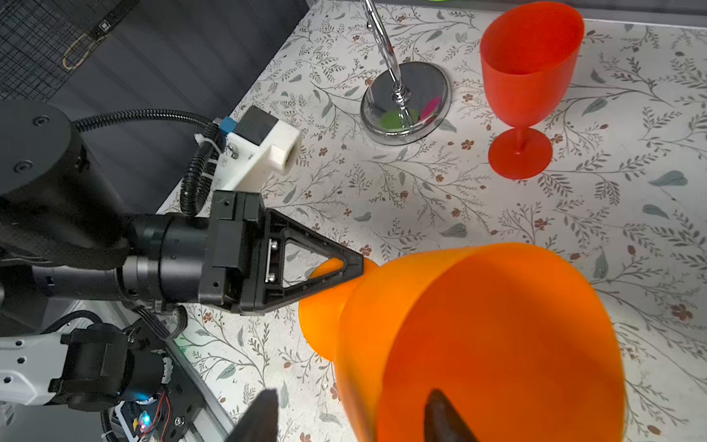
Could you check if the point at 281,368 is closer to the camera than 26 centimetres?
No.
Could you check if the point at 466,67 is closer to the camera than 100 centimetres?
Yes.
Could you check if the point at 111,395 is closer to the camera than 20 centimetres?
No.
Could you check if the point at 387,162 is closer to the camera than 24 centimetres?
No.
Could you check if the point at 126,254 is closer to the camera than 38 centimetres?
Yes.
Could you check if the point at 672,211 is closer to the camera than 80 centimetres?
Yes.
